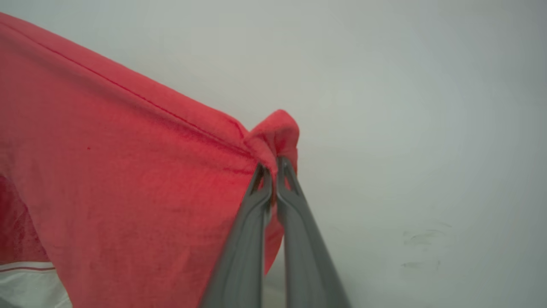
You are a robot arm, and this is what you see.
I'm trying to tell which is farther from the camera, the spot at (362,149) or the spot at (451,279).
spot at (451,279)

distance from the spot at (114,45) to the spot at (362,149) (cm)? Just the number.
51.7

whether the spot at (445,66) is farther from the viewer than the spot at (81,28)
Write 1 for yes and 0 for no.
0

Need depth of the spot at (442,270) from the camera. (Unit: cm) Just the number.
45.8

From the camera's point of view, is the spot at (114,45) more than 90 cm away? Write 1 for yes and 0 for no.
0

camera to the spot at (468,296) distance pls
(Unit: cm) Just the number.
47.7

